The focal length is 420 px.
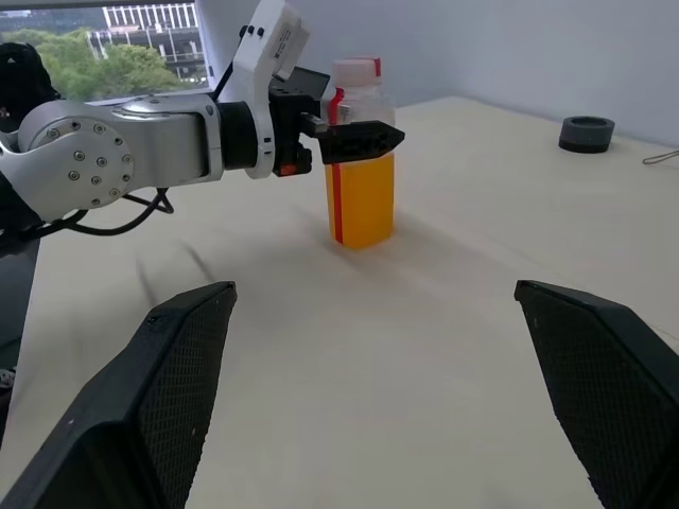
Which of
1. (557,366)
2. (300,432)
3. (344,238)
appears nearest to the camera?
(557,366)

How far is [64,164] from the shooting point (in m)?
0.24

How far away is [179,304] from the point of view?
7.8cm

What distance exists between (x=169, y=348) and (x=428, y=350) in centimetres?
24.2

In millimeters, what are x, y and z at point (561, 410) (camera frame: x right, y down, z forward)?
(46, 32, 83)

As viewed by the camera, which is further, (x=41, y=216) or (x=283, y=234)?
(x=283, y=234)

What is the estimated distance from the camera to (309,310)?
331mm

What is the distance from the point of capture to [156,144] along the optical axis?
277mm

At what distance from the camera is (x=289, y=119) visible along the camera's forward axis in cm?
32.3

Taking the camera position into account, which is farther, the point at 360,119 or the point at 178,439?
the point at 360,119

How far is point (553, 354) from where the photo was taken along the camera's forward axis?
0.09 metres

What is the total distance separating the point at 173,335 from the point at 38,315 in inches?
14.04

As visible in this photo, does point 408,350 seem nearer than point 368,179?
Yes

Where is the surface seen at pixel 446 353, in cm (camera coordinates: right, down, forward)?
(7.5, 6.7, 28.2)

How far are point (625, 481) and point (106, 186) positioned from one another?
0.943 ft

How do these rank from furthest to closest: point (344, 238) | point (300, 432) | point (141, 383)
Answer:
1. point (344, 238)
2. point (300, 432)
3. point (141, 383)

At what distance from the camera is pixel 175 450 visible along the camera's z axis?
0.07 metres

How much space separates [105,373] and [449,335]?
0.868ft

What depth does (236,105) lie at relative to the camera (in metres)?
0.31

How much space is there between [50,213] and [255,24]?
185 millimetres

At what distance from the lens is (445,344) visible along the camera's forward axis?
29.0 centimetres

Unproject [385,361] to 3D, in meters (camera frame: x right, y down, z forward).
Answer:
(0.034, 0.072, 0.280)

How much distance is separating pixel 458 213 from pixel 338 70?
0.21 m
